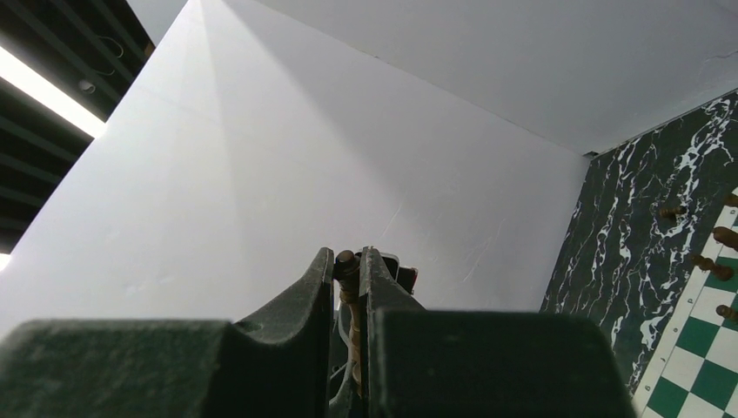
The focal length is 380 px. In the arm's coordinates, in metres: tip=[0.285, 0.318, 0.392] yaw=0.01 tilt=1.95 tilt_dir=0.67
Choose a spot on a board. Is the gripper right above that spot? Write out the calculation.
Board: at (685, 387)
Where the gripper would land: right of the picture
Offset right in the picture ≈ 0.022 m, ignoring height (the point only appears left of the landing spot because of the viewpoint)
Offset up in the picture ≈ 0.246 m
Picture right, in the arm's axes = (cos(yaw), sin(yaw)) = (cos(0.01), sin(0.01)) = (1.000, 0.010)
Picture up, in the arm's axes = (-sin(yaw), cos(yaw)) = (-0.010, 1.000)
Move = offset right * picture right + offset up * picture up = 0.022 * (1.000, 0.010) + 0.246 * (-0.010, 1.000) = (0.020, 0.246) m
Target = tip + move = (0.285, 0.318) + (0.020, 0.246) = (0.305, 0.564) m
Length of the move = sqrt(0.020^2 + 0.246^2) = 0.247 m
Lined up (within 0.02 m)? 0.247 >= 0.02, so no
